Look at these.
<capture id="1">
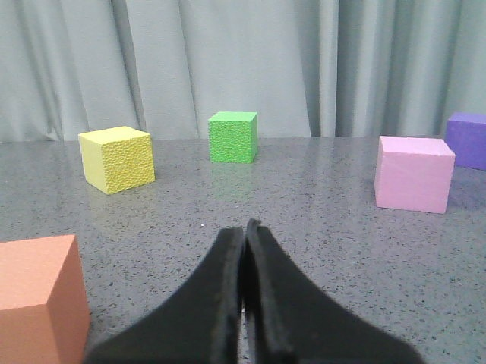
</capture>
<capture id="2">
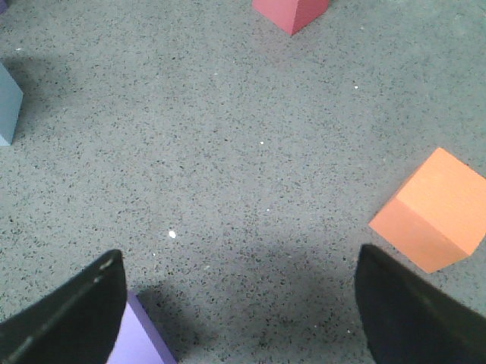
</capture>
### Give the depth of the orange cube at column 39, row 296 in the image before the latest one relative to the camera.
161 millimeters

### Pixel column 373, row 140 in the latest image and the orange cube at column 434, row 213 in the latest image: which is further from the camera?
pixel column 373, row 140 in the latest image

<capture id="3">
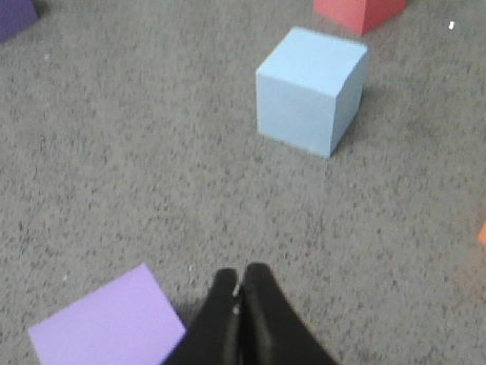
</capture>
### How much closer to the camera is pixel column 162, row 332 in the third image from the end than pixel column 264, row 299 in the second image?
230 millimeters

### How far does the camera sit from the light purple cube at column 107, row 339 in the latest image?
239 millimeters

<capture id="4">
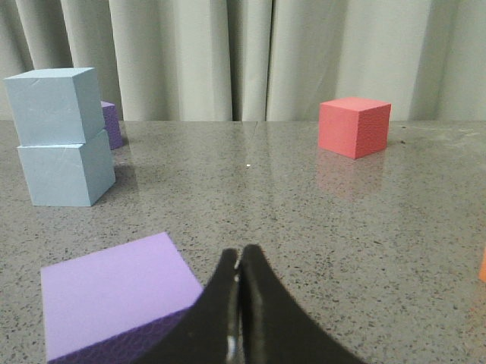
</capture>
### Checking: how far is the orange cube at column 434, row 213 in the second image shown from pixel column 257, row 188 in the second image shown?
140 millimeters

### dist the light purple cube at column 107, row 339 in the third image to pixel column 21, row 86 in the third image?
292 millimeters

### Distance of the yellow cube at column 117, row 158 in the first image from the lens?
414 millimeters

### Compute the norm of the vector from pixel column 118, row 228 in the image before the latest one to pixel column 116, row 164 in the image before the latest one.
58 millimeters

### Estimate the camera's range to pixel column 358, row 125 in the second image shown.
368 millimeters

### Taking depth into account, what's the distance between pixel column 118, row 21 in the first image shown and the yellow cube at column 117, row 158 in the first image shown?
296 millimeters

